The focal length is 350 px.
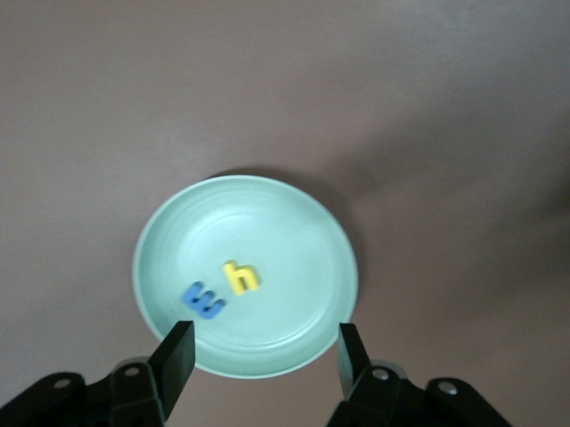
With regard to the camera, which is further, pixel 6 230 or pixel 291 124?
pixel 6 230

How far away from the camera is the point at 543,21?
0.276 m

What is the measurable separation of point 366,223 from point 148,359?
23.8cm

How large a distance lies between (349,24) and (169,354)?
0.899 feet

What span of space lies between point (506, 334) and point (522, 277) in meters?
0.062

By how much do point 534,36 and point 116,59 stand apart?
13.61 inches

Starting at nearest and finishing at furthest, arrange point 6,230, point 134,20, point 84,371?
point 134,20 → point 6,230 → point 84,371

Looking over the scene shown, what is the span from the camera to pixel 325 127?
11.79 inches

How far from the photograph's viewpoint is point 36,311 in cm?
34.9

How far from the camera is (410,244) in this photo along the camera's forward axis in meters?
0.325

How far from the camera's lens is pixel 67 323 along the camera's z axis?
0.352 meters

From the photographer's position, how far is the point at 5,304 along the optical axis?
0.347 m

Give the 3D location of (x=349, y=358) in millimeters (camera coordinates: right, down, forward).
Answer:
(23, 52, 127)

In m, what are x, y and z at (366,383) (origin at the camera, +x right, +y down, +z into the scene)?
(0.025, 0.052, 0.108)

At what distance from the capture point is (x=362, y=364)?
121 millimetres

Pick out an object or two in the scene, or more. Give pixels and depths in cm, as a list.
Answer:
- green plate [294, 222]: 31.3 cm

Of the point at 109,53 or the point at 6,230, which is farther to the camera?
the point at 6,230

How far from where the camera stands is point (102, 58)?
287 millimetres
